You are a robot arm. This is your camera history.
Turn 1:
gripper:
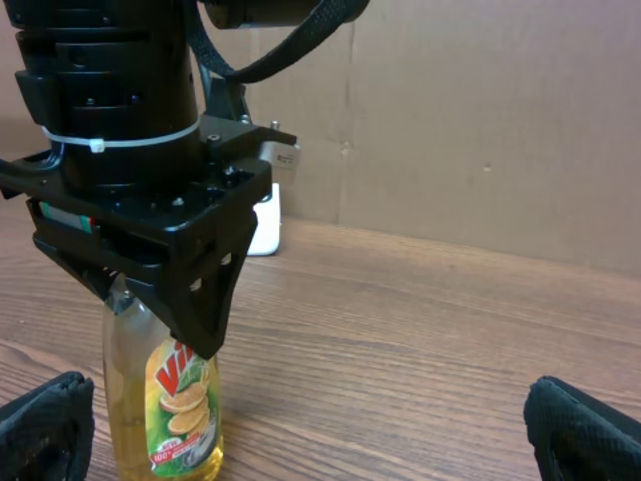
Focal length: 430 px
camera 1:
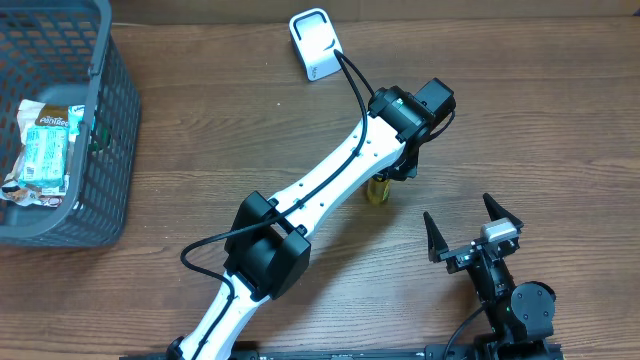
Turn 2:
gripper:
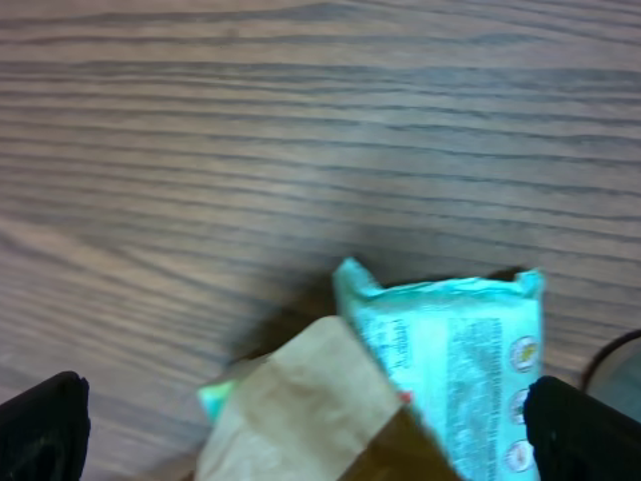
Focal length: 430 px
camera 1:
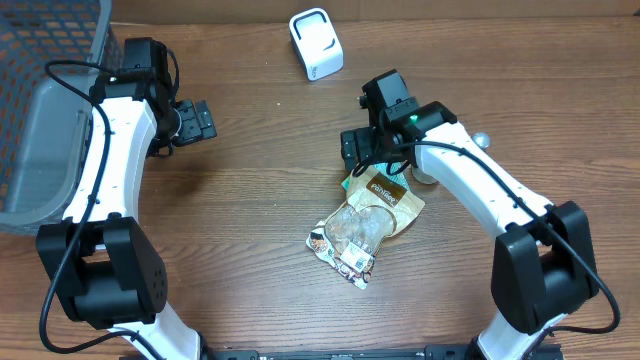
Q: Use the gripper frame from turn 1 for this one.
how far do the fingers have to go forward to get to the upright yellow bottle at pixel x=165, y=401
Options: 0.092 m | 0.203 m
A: 0.092 m
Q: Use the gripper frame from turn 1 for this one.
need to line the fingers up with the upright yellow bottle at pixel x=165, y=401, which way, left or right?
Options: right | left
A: left
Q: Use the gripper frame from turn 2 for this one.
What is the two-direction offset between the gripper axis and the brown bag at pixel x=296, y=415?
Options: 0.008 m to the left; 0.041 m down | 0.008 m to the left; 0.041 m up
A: 0.008 m to the left; 0.041 m down
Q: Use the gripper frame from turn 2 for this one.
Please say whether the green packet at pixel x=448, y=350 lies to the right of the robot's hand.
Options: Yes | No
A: Yes
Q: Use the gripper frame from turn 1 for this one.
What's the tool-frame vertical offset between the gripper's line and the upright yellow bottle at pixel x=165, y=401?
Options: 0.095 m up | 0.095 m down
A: 0.095 m down
